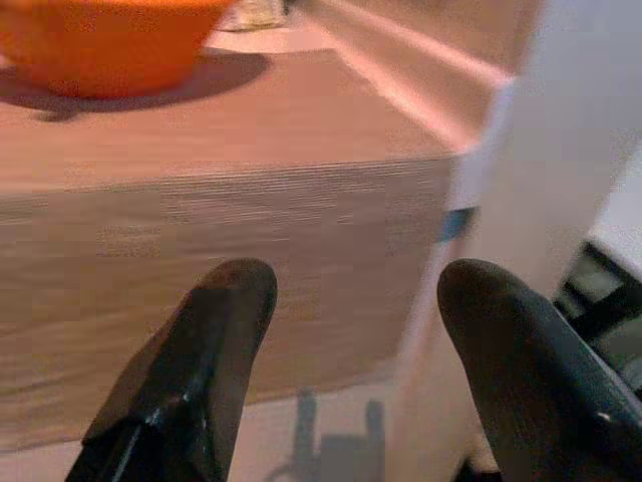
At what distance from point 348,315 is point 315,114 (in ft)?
0.390

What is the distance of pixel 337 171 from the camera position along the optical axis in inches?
6.92

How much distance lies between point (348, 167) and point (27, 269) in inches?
5.69

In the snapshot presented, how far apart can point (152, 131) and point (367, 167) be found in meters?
0.104

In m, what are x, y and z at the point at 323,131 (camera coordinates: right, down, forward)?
(-0.001, -0.053, 0.193)

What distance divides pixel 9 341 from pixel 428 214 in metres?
0.216

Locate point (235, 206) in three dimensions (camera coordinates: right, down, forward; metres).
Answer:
(-0.039, -0.016, 0.177)

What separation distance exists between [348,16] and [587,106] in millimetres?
260

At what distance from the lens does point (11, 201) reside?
15.4 centimetres

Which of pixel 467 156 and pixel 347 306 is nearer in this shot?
pixel 467 156

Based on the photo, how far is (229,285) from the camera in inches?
3.16

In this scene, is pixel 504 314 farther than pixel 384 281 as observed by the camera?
No

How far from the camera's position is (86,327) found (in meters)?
0.203

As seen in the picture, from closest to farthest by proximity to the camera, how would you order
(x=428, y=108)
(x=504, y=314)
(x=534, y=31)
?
(x=504, y=314)
(x=534, y=31)
(x=428, y=108)

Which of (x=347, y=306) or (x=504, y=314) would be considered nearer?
(x=504, y=314)

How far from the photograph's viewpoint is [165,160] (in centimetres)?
16.8

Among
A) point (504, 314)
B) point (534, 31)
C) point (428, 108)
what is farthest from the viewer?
point (428, 108)

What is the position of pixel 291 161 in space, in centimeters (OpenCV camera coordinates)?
(-1.4, -3.4, 17.2)

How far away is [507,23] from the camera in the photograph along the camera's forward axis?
0.190m

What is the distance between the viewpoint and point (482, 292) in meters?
0.084

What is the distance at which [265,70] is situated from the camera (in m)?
0.275

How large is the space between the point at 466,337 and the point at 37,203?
0.162 m

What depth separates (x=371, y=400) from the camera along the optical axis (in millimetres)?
348
